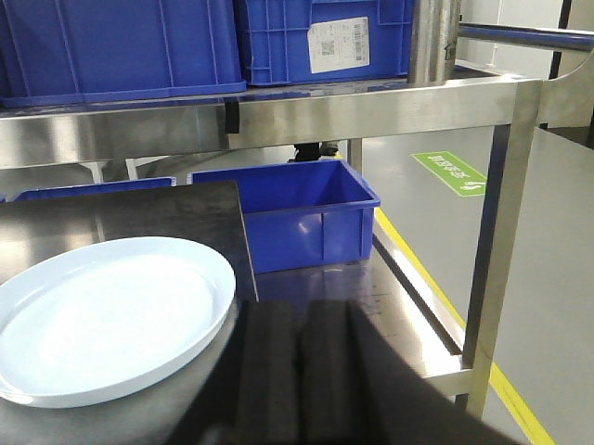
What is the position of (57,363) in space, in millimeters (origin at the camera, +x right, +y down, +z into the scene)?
(-154, 101, 299)

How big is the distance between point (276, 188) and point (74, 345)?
0.95 meters

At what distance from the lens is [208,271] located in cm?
38.1

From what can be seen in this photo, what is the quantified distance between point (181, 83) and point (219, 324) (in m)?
0.47

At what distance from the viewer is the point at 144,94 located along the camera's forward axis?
0.68 m

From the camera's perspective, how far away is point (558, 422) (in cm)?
121.7

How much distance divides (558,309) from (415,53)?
134.4 cm

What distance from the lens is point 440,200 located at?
254.3 centimetres

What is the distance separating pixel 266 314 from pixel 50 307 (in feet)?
1.03

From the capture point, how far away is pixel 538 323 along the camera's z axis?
5.191 ft

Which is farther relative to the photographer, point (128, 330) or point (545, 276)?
point (545, 276)

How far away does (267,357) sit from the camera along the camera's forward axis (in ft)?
0.29

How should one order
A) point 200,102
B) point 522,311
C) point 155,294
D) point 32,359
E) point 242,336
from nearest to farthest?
point 242,336 < point 32,359 < point 155,294 < point 200,102 < point 522,311

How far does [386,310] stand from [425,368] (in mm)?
202

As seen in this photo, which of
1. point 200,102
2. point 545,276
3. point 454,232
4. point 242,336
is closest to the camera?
point 242,336

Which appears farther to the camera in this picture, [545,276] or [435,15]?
[545,276]

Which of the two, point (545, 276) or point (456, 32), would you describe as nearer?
point (456, 32)

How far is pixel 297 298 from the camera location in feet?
3.59

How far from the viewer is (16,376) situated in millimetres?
284

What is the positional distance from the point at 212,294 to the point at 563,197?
2570 mm

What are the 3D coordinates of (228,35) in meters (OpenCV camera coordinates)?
(-0.101, -0.251, 0.684)

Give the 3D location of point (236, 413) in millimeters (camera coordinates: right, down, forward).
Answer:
(-10, 34, 77)

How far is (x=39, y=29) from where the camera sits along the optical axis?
2.105ft
